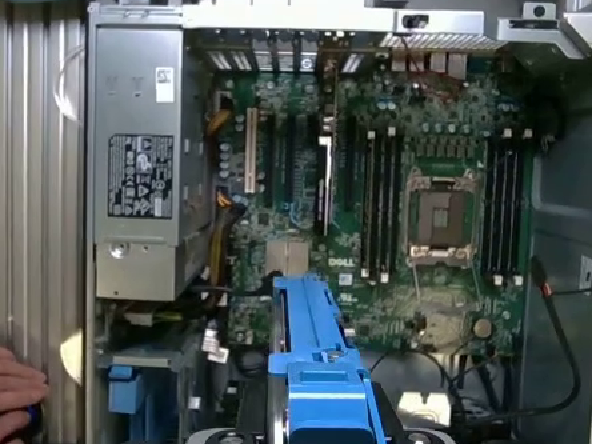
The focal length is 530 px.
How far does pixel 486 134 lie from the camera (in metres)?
0.539

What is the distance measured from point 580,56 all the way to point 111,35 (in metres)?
0.358

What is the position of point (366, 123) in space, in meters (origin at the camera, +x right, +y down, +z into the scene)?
(0.072, -0.101, 0.539)

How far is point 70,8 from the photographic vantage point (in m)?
0.552

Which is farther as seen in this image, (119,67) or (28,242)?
(28,242)

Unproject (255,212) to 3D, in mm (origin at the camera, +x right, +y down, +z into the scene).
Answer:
(-43, -10, 552)

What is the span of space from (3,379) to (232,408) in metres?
0.256

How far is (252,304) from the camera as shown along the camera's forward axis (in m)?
0.563

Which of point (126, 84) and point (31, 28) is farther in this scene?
point (31, 28)

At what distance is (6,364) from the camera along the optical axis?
0.555 meters

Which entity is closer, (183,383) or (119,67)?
(119,67)

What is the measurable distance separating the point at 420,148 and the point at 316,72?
132mm

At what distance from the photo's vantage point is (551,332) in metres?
0.503

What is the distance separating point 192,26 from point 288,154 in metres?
0.190

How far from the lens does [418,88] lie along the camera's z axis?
0.535 metres

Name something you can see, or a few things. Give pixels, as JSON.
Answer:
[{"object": "disk", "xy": [315, 330]}]

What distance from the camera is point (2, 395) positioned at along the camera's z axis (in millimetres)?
534

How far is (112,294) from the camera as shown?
0.410 m
